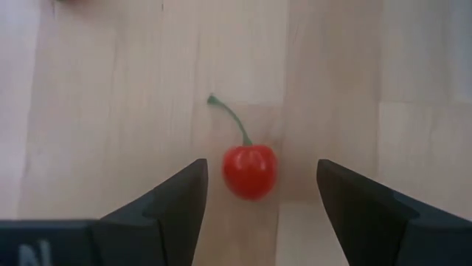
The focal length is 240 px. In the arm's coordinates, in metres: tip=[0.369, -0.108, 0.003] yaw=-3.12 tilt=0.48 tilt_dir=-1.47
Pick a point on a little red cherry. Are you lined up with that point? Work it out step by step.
Little red cherry: pixel (251, 171)
Going straight down, the gripper lands at: (258, 172)
Gap right in the image: about -0.004 m
Gap up in the image: about 0.001 m
Image right, in the arm's axes = (cos(yaw), sin(yaw)) = (cos(-3.12), sin(-3.12)) = (-1.000, -0.022)
Image up, in the arm's axes = (-sin(yaw), cos(yaw)) = (0.022, -1.000)
Move = gap right * image right + gap up * image up = -0.004 * (-1.000, -0.022) + 0.001 * (0.022, -1.000) = (0.004, -0.001) m
New position = tip + move = (0.369, -0.108) + (0.004, -0.001) = (0.373, -0.109) m
Distance to move = sqrt(0.004^2 + (-0.001)^2) = 0.004 m
Lined up (within 0.02 m)? 0.004 < 0.02, so yes
